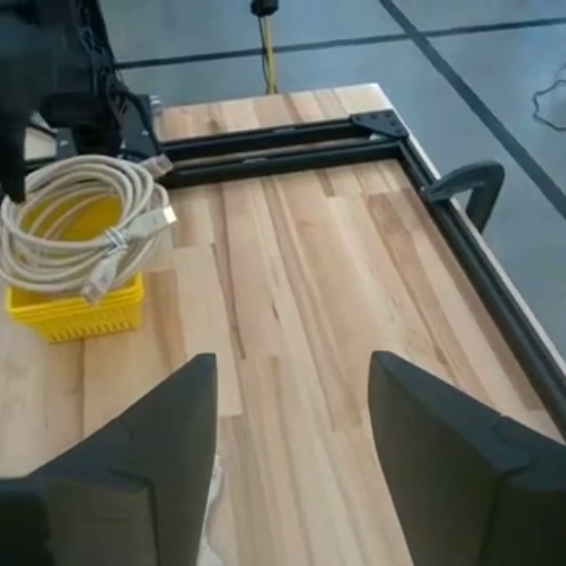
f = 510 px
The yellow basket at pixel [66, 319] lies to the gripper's left.
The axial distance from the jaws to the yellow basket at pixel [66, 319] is 0.317m.
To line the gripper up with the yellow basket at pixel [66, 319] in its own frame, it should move 0.173m left and 0.130m down.
